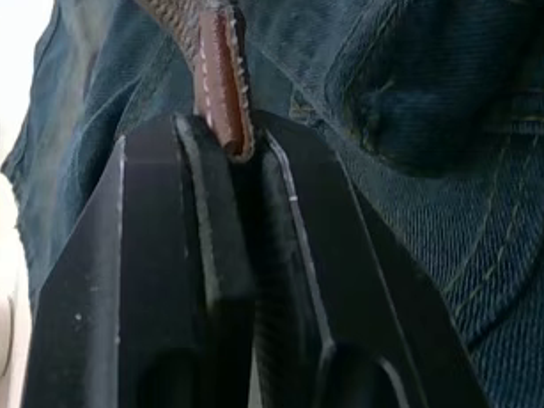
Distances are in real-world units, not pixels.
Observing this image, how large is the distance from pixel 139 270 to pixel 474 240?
82 mm

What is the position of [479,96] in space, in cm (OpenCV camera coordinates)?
(3.5, -1.9, 12.4)

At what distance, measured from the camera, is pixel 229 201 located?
2.83 inches

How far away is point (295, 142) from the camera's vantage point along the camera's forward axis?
3.12 inches

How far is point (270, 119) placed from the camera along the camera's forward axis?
0.085m

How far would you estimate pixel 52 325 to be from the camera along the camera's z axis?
61mm

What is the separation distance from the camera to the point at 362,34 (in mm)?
119

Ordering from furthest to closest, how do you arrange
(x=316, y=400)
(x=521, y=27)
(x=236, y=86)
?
(x=521, y=27)
(x=236, y=86)
(x=316, y=400)

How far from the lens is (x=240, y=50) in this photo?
9.8 cm

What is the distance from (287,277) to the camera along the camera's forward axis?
68 millimetres

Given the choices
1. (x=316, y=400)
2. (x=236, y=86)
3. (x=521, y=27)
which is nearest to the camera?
(x=316, y=400)

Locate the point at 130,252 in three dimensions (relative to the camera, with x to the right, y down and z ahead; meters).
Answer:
(-0.013, 0.004, 0.064)

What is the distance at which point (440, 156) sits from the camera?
0.131 m

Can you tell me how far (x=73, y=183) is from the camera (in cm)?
29.0

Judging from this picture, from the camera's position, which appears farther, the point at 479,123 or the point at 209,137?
the point at 479,123

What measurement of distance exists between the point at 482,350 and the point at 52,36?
410 mm

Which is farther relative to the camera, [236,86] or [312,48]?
[312,48]

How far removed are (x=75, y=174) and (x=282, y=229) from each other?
0.756 feet

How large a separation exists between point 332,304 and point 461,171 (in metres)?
0.076

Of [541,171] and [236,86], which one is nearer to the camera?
[236,86]

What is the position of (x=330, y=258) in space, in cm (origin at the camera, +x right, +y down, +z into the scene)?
(0.5, 0.5, 6.7)

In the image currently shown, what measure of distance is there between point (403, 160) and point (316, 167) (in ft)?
0.194
